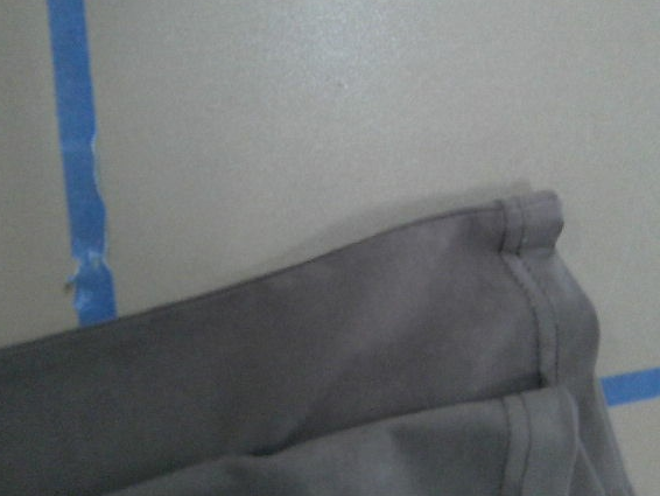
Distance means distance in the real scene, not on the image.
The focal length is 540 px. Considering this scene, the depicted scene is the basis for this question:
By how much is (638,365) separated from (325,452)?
110 millimetres

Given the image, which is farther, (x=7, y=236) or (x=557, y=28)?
(x=557, y=28)

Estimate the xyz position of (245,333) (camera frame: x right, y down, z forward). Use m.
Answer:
(-0.024, 0.024, 0.155)

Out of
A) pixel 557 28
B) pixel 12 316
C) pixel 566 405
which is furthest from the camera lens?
pixel 557 28

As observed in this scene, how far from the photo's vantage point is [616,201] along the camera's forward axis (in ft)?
0.614

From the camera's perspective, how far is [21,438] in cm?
13.9

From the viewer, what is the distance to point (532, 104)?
0.184 meters

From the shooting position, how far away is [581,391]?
0.175 metres

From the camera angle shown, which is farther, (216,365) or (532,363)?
(532,363)

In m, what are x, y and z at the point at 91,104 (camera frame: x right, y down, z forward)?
(-0.067, -0.041, 0.151)

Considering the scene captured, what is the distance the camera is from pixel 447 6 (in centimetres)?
18.0

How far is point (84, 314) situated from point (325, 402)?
72 millimetres

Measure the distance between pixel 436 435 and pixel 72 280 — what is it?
0.114m

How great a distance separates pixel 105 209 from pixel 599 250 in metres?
0.158

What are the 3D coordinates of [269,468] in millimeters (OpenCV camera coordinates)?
(-17, 61, 150)

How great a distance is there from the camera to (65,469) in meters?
0.141

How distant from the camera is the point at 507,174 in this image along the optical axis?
179 millimetres

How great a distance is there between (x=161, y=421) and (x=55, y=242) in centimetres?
5.7

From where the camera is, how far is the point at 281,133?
16.3cm

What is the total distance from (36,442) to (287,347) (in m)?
0.070

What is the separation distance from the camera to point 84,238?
14.7 centimetres

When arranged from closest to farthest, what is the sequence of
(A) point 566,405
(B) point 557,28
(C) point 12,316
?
(C) point 12,316, (A) point 566,405, (B) point 557,28
